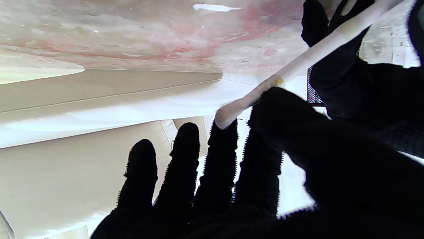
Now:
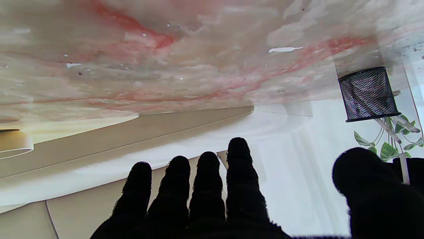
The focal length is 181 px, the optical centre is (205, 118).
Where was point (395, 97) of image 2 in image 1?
hidden
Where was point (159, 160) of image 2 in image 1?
[106, 122]
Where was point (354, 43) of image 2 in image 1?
hidden
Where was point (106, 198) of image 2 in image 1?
[44, 158]
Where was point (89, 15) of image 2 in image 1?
out of view
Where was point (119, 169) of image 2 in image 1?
[58, 127]
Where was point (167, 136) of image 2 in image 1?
[118, 97]
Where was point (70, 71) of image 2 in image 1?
out of view
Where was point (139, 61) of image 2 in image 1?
[3, 0]
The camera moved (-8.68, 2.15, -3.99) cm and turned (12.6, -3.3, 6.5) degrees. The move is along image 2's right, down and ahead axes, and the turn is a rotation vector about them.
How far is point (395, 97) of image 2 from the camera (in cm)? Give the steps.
In image 1: hidden, so can't triangulate
Estimated depth: about 80.0 cm
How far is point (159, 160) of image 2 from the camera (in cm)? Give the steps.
In image 1: (106, 122)
Lens distortion: small
Without the rotation = (106, 122) rotated by (-12.6, 3.3, -6.5) degrees = (119, 173)
Shift in x = 119 - 159 = -40 px
Pixels from centre = 119 - 205 = -86 px
Depth = (focal length * move right - pixels from centre * move ahead) / shift = (181 * (-8.68) - (-86) * (-3.99)) / (-40) = (-1571.08 - 343.14) / (-40) = -1914.22 / (-40) = 47.9 cm
